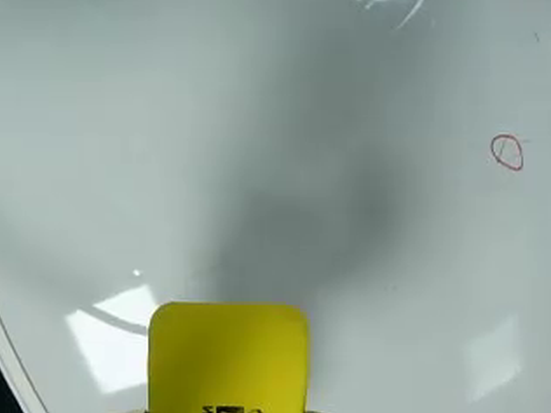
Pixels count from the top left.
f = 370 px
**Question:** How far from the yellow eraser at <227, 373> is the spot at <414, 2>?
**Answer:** ~9.5 inches

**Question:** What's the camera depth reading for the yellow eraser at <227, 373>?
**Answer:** ~3.6 inches

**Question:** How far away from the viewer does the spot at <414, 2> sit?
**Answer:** ~8.2 inches

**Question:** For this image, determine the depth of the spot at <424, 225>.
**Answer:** ~8.0 inches

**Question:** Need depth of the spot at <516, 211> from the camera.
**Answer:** ~8.5 inches

